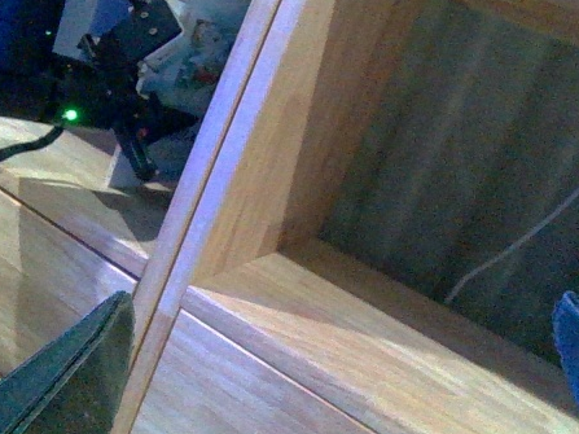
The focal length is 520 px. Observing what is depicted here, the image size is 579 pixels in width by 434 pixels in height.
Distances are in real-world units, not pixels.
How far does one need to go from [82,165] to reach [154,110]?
147 mm

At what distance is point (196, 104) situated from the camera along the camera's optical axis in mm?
484

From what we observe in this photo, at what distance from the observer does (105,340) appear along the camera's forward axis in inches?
3.44

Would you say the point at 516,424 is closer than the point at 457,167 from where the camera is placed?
Yes

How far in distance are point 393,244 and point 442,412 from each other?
1.221 feet

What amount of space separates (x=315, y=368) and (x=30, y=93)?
287 mm

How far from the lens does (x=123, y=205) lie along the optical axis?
489 mm

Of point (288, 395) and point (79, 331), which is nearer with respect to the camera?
point (79, 331)

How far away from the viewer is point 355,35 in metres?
0.446

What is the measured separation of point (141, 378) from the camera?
41.5 centimetres

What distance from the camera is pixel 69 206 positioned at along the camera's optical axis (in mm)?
444

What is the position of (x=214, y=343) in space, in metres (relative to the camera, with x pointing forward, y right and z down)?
(0.390, -0.056, 0.094)

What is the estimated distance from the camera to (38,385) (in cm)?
7.4

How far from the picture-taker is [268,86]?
1.170 ft

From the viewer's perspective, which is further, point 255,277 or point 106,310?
point 255,277

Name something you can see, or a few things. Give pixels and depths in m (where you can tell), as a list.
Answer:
- wooden shelf [310, 34]: 0.372 m
- pale cable [561, 207]
- whitish paperback [191, 45]: 0.450 m

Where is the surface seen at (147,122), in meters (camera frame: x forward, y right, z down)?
(0.451, -0.125, -0.083)

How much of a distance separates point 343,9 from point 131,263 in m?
0.263
